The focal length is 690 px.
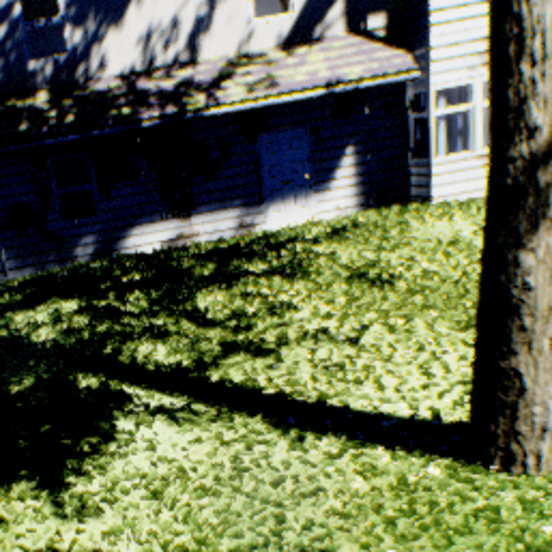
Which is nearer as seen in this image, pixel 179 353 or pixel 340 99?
pixel 179 353

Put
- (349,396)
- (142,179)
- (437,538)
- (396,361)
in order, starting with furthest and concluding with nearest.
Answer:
(142,179) → (396,361) → (349,396) → (437,538)

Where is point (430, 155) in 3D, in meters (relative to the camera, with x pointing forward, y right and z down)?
(17.19, 3.23, -2.44)

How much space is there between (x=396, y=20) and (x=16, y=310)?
35.4 feet

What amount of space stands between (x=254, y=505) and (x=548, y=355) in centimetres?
294

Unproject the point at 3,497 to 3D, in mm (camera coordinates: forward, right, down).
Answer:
(6482, -2804, 2273)

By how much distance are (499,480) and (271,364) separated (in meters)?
3.53

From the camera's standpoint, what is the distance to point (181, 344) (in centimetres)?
1032

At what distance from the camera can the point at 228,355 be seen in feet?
31.7

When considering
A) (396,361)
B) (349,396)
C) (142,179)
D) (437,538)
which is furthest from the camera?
(142,179)

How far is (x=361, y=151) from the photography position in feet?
58.9

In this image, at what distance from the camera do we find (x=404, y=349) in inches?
381

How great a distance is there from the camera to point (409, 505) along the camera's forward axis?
6.38m

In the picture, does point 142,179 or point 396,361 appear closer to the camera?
point 396,361

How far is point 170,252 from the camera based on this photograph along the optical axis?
1658cm

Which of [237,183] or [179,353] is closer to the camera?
[179,353]

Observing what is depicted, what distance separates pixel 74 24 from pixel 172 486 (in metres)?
12.2

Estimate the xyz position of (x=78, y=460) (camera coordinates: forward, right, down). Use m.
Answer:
(7.29, -2.21, 2.07)

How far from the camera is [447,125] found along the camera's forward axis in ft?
57.8

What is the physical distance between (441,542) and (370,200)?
12.9m

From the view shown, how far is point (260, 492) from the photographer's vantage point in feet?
21.7

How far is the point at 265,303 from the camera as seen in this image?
464 inches

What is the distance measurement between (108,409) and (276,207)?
32.9 ft
